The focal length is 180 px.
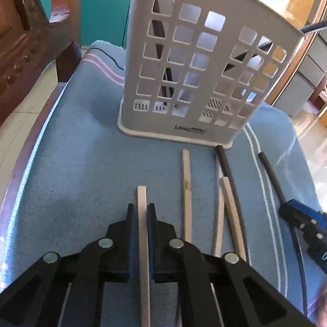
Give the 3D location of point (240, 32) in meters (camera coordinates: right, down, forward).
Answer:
(0.055, -0.086, 0.087)

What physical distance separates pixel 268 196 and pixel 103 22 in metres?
1.447

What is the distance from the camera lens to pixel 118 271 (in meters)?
0.061

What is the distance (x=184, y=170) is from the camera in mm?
158

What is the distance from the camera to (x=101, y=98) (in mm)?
168

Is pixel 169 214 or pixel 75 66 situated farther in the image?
pixel 75 66

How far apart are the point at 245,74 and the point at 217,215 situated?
117mm

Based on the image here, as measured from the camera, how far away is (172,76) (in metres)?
0.123

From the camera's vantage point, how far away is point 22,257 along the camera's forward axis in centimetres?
7.2

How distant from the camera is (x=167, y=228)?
0.093 metres

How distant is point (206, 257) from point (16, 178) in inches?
6.42

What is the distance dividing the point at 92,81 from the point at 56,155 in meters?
0.099

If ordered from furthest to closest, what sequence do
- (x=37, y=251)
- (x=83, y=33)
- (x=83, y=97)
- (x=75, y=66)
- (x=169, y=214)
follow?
1. (x=83, y=33)
2. (x=75, y=66)
3. (x=83, y=97)
4. (x=169, y=214)
5. (x=37, y=251)

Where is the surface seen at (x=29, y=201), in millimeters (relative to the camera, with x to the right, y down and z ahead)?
(-88, 26, 92)

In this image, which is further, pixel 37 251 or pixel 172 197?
pixel 172 197

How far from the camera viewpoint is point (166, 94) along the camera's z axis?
0.455 feet

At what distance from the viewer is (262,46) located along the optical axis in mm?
98
